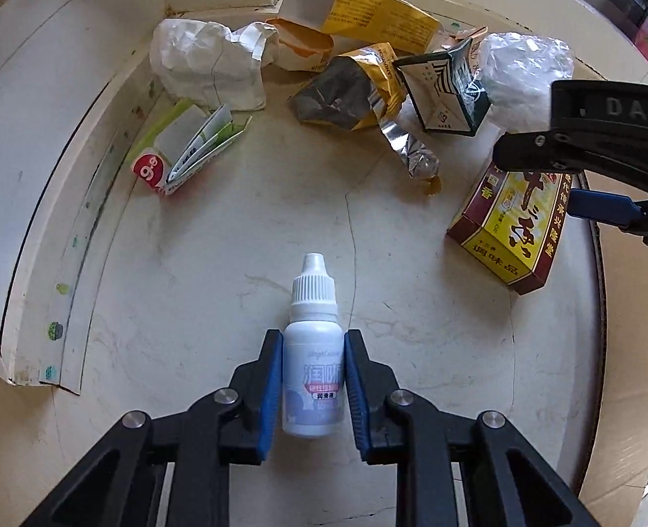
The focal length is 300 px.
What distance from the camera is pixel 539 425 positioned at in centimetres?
12.5

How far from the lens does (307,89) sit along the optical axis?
15.3 cm

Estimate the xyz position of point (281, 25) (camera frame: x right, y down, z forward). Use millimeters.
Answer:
(-25, -153, 151)

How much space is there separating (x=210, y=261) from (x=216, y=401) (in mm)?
84

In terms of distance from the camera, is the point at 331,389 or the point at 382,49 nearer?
the point at 331,389

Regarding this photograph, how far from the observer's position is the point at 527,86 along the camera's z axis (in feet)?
0.38

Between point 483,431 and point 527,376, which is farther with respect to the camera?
point 527,376

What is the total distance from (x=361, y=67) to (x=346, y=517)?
0.21 metres

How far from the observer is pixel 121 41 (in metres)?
0.13

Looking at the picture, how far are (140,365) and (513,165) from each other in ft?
0.68

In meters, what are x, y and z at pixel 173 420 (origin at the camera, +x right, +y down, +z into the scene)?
(-0.042, 0.044, 0.070)

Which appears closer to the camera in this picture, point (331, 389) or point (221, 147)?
point (331, 389)

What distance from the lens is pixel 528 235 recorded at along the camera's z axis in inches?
5.13

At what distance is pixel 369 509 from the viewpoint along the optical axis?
110 millimetres

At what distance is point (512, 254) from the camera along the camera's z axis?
0.13 m

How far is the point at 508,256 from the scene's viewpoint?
0.13 meters

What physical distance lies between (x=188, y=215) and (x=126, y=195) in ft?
0.16

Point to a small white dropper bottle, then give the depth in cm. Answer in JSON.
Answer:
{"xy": [313, 373], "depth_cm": 10.3}

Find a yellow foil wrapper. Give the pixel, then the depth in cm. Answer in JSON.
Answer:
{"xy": [353, 86], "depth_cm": 13.3}
